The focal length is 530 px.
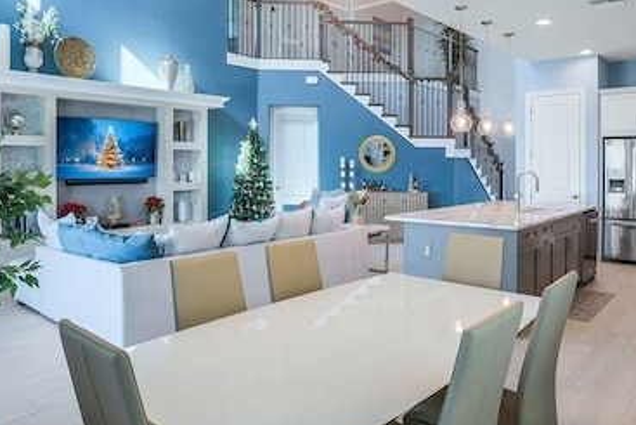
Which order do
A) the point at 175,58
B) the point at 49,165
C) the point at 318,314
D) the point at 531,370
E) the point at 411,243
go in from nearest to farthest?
1. the point at 531,370
2. the point at 318,314
3. the point at 411,243
4. the point at 49,165
5. the point at 175,58

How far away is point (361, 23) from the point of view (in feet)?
30.1

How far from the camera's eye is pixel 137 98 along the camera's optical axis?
7110 mm

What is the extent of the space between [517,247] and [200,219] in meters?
5.21

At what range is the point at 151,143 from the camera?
7680 mm

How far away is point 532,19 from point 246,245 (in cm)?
380

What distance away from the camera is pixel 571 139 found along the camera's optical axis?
24.2ft

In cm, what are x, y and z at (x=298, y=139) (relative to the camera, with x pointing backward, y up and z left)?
(-967, 136, 34)

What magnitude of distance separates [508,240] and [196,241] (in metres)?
2.44

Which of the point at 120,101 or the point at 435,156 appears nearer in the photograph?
the point at 120,101

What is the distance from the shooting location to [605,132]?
23.3 feet

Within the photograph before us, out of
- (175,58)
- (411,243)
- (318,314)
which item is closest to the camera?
(318,314)

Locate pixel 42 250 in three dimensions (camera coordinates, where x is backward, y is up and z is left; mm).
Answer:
(-4706, -310, 2350)

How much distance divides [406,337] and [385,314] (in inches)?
12.1

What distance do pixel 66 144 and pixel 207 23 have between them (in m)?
3.01

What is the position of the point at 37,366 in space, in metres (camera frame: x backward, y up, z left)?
(-3.80, -1.03, 1.90)

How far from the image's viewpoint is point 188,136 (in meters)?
8.13

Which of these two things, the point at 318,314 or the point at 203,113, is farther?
the point at 203,113

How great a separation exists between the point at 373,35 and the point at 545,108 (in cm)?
362

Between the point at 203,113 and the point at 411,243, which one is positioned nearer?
the point at 411,243

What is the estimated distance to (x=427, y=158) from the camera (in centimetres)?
878

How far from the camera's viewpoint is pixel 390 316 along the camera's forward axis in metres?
2.35

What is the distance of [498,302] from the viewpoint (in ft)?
8.31
